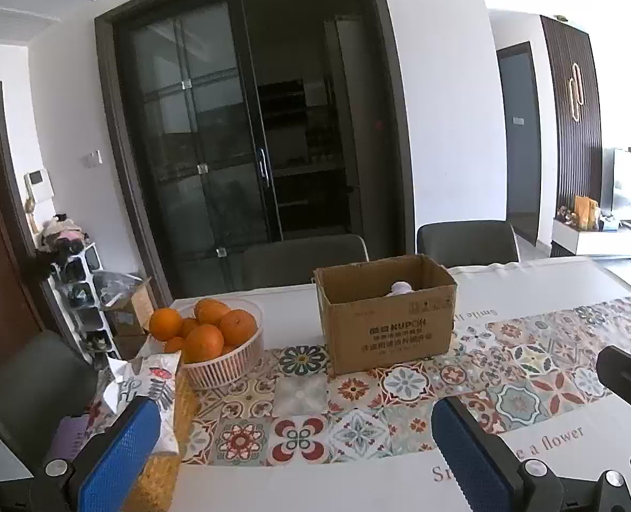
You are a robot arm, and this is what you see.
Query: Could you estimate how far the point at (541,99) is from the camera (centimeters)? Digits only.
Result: 231.7
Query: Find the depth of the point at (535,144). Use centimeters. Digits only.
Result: 272.9
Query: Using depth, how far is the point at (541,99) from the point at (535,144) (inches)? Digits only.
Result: 21.5
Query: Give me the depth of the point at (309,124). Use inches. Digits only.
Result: 77.5
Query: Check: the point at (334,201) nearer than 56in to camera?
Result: no
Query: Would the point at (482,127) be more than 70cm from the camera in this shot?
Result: yes
